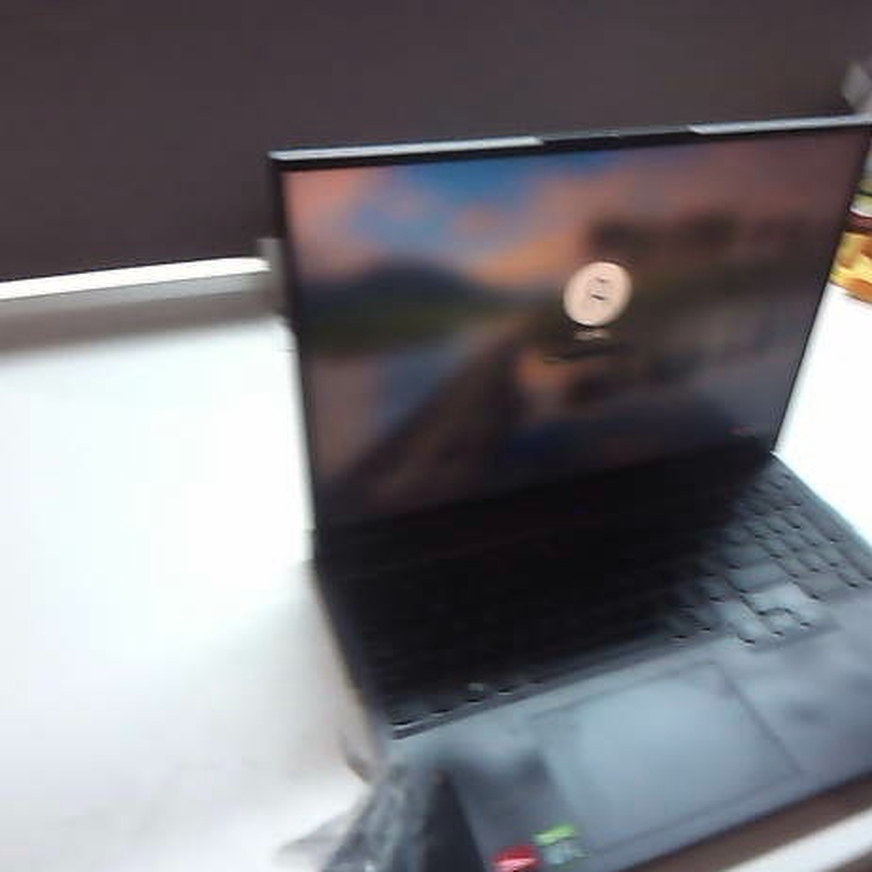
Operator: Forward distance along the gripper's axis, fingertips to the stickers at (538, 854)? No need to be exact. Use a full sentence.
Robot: The forward distance from the fingertips along the tool axis to the stickers at (538, 854) is 19 cm.
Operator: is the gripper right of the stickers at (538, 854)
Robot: no
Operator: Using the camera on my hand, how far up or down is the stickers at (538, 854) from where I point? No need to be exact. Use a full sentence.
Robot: In the tool frame, the up-or-down offset from the tool line to the stickers at (538, 854) is 27 cm down.
